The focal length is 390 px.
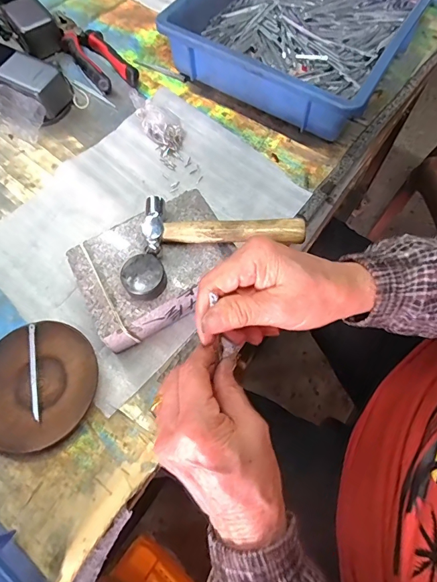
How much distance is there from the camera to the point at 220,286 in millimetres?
263

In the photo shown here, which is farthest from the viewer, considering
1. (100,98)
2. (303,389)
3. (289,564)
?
(303,389)

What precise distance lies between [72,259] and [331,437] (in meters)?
0.356

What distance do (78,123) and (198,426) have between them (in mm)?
459

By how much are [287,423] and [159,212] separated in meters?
0.299

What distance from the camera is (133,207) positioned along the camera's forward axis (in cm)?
46.2

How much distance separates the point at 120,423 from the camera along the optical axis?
1.237 ft

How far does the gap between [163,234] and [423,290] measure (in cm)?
22.3

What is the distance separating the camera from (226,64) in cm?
46.6

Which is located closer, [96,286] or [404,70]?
[96,286]

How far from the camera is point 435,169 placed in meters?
0.701

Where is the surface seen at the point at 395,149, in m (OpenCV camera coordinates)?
(0.556, -0.449, 1.189)

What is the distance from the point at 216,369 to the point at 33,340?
208 millimetres

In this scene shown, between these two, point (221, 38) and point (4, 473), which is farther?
point (221, 38)

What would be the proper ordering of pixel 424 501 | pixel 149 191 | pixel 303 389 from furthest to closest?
pixel 303 389
pixel 149 191
pixel 424 501

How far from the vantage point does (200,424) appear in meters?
0.239

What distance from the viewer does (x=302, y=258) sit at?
26.6cm

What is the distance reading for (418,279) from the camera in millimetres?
278

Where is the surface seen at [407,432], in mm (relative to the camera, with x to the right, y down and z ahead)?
(154, 114, 331)

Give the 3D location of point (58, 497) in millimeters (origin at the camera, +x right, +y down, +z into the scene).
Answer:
(-140, 179, 359)

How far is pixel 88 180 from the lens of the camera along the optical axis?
0.466 metres

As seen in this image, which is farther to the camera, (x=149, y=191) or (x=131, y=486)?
(x=149, y=191)

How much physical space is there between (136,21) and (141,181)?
330 millimetres
